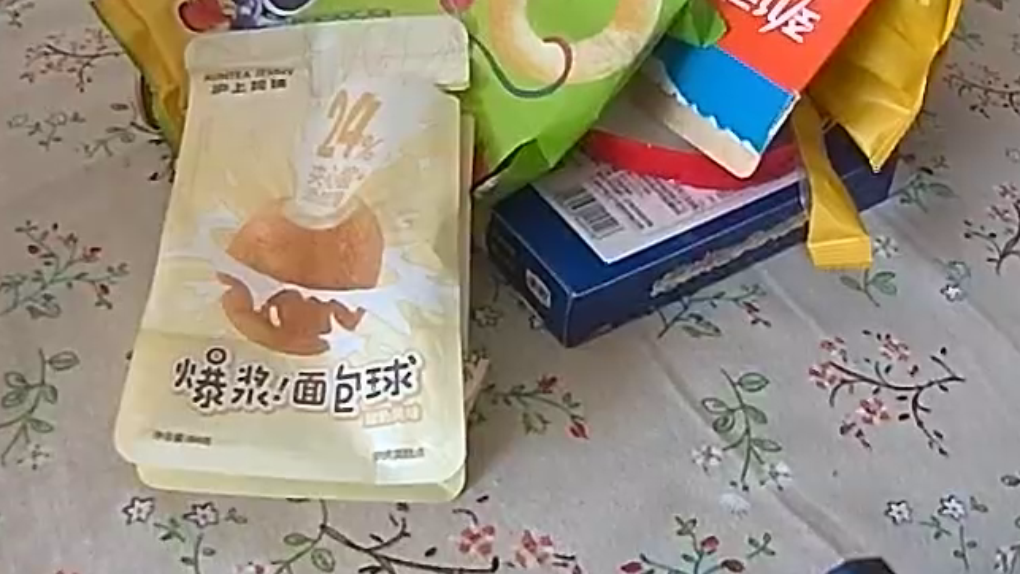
Prompt: Is a small leftward camera yaw a good way to centre the pale yellow pouch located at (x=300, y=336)?
Response: Yes.

Prompt: Dragging the pale yellow pouch to the left in the image: away from the centre or toward the centre?
Response: Away from the centre.

